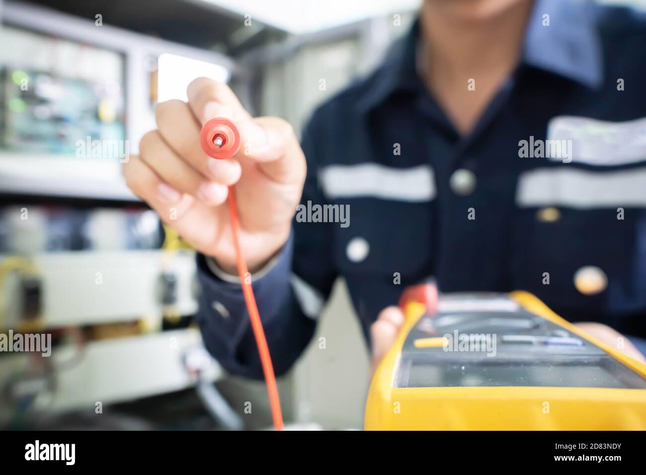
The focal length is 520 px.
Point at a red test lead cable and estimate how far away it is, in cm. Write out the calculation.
Position in the image: (228, 148)
Edges: (215, 119), (280, 430)
Size in pixels = sqrt((280 - 215)^2 + (430 - 119)^2) = 318 px
Actual size ≈ 18.0 cm
Distance from the camera = focal length * actual size / size in pixels = 520 * 18.0 / 318 = 29.4 cm
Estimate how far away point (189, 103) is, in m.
0.324
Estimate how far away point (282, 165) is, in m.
0.347
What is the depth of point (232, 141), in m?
0.290
